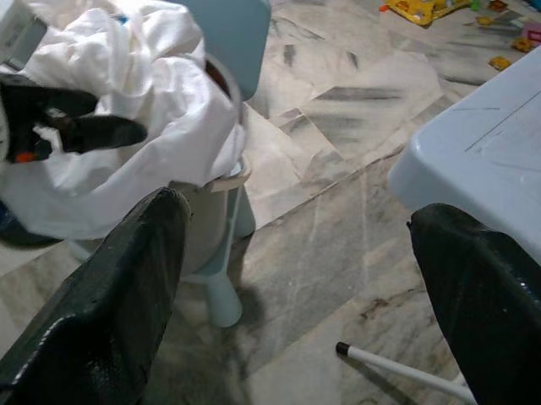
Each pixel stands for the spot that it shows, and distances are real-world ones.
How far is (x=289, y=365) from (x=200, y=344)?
21.5cm

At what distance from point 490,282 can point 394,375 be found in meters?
0.86

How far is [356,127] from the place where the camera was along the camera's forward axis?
1.16 meters

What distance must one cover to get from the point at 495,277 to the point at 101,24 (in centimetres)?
39.6

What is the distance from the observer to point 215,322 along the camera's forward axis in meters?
0.82

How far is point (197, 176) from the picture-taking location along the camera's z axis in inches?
13.81

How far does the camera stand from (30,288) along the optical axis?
83.4 cm

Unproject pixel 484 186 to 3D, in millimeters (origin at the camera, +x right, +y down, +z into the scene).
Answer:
(128, -9, 204)

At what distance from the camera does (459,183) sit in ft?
0.67

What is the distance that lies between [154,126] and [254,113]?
0.88 m

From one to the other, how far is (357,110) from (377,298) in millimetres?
659

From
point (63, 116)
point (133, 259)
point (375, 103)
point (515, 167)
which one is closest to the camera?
point (133, 259)

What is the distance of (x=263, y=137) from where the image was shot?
1.12 m

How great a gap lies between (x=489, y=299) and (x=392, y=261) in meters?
0.92

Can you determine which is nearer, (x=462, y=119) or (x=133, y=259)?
(x=133, y=259)

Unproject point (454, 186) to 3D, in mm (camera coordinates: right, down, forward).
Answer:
(110, -8, 206)

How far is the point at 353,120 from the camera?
3.857ft

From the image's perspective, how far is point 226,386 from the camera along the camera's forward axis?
0.77 meters

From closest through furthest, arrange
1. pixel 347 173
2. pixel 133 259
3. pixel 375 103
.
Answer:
pixel 133 259 < pixel 347 173 < pixel 375 103

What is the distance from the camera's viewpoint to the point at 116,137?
0.29 meters

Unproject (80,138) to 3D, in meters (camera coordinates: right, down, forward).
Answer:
(-0.150, -0.048, 0.263)

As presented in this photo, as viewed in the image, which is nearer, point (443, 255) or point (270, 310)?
point (443, 255)

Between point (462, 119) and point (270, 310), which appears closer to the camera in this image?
point (462, 119)
